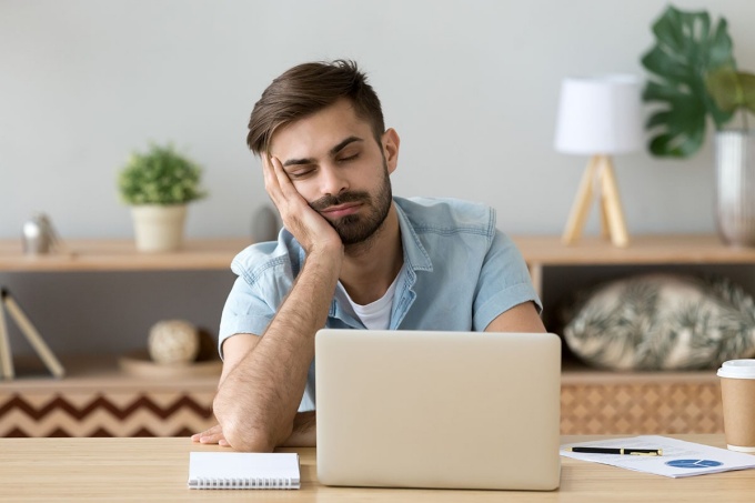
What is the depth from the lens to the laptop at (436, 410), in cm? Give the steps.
Opposite edges: (316, 407), (560, 411)
Actual size across the line of sight ≈ 34.7 cm
Size in pixels = sqrt((560 - 316)^2 + (411 - 407)^2) = 244 px
Focal length ≈ 2080 px
Depth = focal length * actual size / size in pixels = 2080 * 34.7 / 244 = 295.8 cm
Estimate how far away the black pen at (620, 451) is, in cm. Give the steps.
Opposite edges: (569, 450), (662, 453)
Actual size across the line of sight ≈ 14.3 cm
Size in pixels = sqrt((662 - 569)^2 + (453 - 450)^2) = 93 px
Depth = focal length * actual size / size in pixels = 2080 * 14.3 / 93 = 319.8 cm
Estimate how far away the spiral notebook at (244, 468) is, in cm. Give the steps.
Opposite edges: (188, 470), (300, 470)
Actual size across the line of sight ≈ 16.3 cm
Size in pixels = 300 - 188 = 112 px
Depth = focal length * actual size / size in pixels = 2080 * 16.3 / 112 = 302.7 cm
